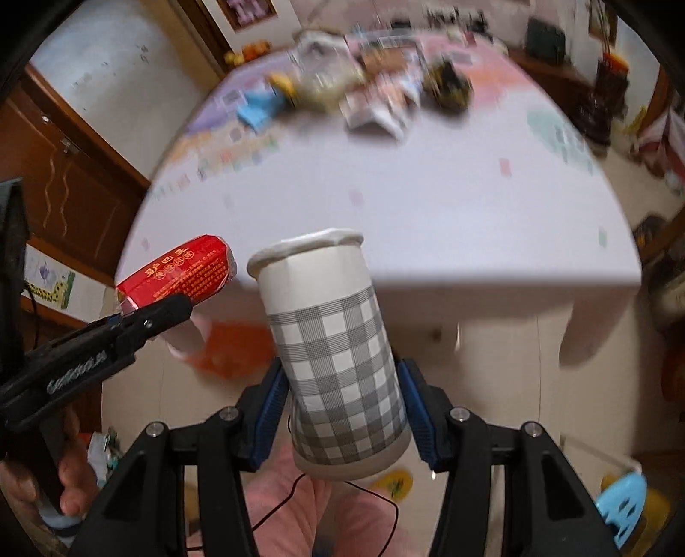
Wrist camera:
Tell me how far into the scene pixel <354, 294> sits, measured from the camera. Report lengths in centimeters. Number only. 9.2
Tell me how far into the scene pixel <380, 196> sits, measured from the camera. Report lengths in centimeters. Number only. 21.4
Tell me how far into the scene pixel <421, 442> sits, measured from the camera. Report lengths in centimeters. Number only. 7.3
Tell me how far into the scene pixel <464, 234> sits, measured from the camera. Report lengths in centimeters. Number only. 18.5
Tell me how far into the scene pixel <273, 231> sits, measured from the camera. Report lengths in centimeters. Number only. 23.0
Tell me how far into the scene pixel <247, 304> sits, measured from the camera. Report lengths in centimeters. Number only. 26.0
